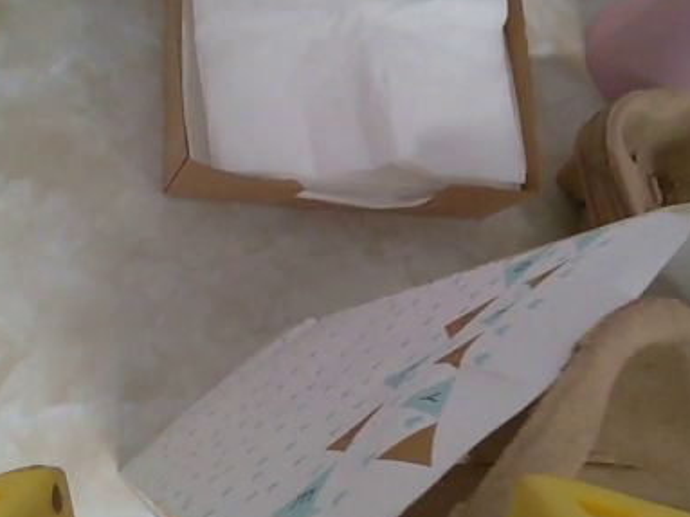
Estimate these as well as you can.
The camera sees the spot at pixel [472, 422] at a depth of 0.130m.
From the camera's viewpoint, the farther of the spot at pixel [193, 391] and the spot at pixel [685, 400] is the spot at pixel [193, 391].
Between the spot at pixel [519, 117] and the spot at pixel [98, 317], the one that comes first in depth is the spot at pixel [98, 317].
From the lens, the spot at pixel [635, 321] is about 0.136m away.
The spot at pixel [292, 51] is at a depth of 0.382m.
The segment joining the spot at pixel [472, 422] and the spot at pixel [98, 317] has a length of 0.267m.
A string stretched from the spot at pixel [292, 51] to the spot at pixel [635, 321] would measure 0.288m.
